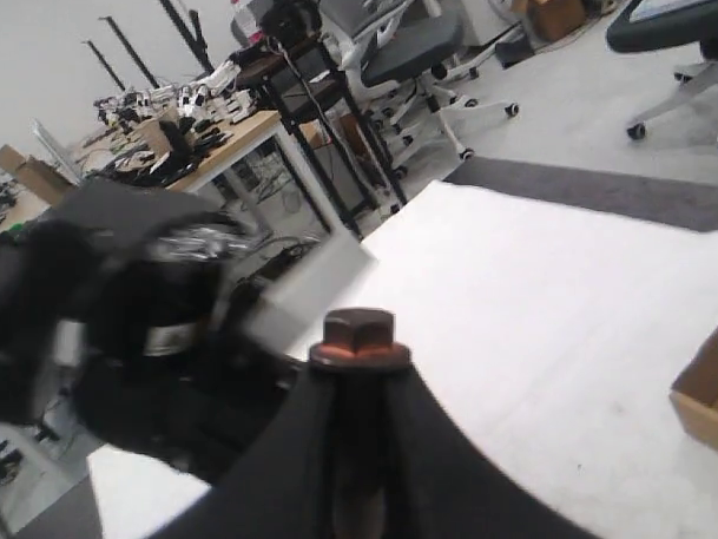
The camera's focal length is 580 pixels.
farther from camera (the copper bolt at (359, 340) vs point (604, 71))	Point (604, 71)
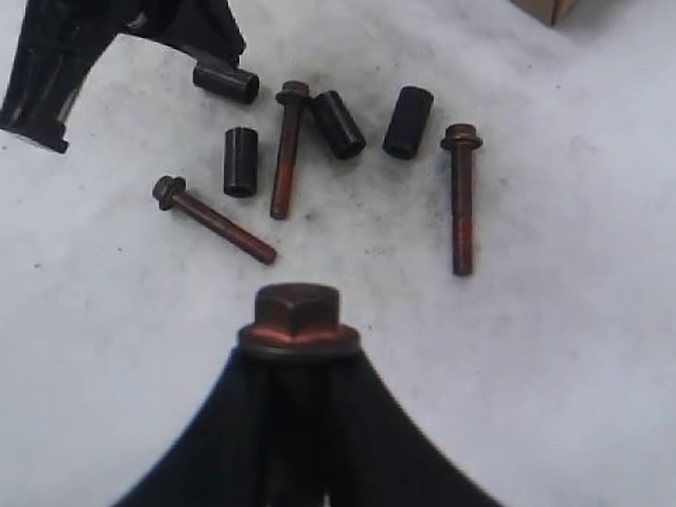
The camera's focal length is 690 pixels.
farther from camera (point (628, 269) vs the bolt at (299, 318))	Point (628, 269)
